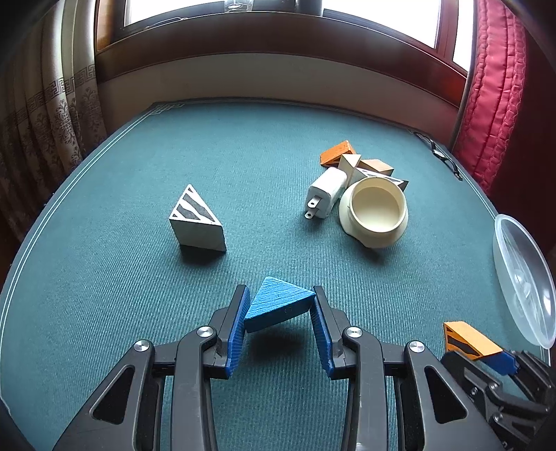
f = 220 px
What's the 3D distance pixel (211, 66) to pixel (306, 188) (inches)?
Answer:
~16.3 in
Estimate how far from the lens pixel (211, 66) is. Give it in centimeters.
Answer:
~38.1 cm
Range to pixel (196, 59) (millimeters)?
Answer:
~363 mm
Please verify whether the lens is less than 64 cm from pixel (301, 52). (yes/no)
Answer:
Yes
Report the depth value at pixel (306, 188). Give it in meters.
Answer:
~0.214 m
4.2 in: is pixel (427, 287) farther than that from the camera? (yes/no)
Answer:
Yes
